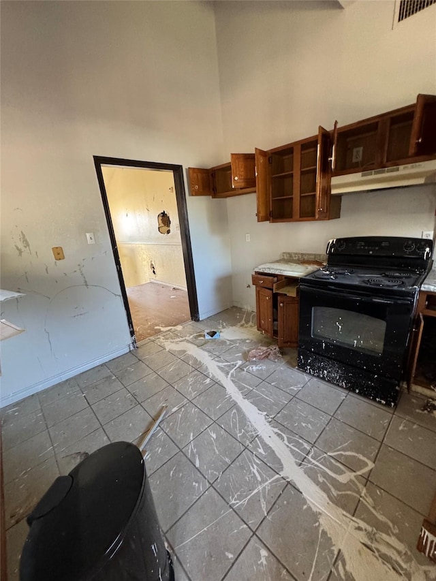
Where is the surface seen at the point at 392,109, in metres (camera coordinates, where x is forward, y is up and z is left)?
(1.98, 1.48, -1.42)

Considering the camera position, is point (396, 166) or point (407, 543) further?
point (396, 166)

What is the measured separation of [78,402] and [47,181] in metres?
1.96

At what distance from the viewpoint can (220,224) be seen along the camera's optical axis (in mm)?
3551

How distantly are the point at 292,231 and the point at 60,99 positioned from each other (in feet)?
8.51

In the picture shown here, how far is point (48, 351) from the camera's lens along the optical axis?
2320 millimetres

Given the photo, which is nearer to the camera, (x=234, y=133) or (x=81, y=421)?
(x=81, y=421)

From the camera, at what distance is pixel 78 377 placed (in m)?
2.47

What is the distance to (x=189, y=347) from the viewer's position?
2.85m

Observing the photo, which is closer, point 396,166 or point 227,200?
point 396,166

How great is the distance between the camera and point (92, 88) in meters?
2.27

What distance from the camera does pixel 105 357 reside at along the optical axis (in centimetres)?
270

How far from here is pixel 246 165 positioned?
277 centimetres

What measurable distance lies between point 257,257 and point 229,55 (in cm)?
248

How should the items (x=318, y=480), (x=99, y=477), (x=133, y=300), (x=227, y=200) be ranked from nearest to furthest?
(x=99, y=477)
(x=318, y=480)
(x=227, y=200)
(x=133, y=300)

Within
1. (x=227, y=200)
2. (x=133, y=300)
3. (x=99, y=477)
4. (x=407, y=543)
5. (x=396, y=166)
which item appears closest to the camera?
(x=99, y=477)

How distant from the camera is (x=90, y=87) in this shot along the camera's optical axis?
2256 mm

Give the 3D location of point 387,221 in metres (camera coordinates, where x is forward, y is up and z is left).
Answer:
(2.16, 0.61, -1.52)

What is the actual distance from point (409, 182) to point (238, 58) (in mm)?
2565

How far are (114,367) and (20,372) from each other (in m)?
0.79

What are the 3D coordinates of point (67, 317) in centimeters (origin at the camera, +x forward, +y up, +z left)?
(239, -27, 149)

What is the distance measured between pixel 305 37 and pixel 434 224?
2.13 m

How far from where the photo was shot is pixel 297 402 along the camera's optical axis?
1.89 m
